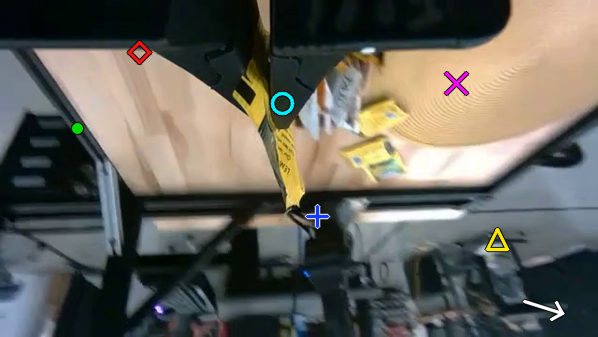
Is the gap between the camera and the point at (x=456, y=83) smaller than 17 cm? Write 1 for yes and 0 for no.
0
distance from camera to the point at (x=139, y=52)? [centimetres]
30.5
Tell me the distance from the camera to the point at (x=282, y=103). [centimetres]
8.5
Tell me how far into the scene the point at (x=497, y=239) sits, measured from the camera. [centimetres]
388.5
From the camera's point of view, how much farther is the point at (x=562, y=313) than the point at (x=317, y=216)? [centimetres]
310.3
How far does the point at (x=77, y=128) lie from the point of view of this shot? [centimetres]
38.7
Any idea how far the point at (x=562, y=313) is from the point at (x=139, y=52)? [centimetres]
519.9
